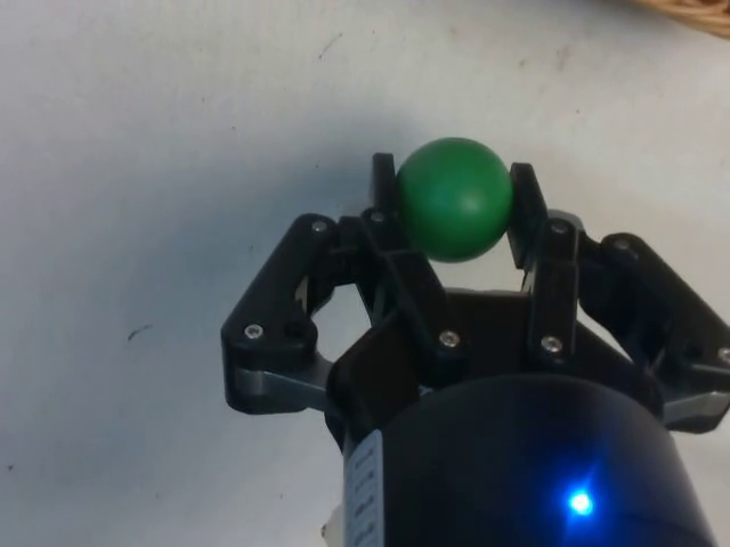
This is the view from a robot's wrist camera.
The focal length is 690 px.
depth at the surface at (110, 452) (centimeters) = 40.2
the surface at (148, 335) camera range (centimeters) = 35.8
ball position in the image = (454, 196)
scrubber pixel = no scrubber in this image
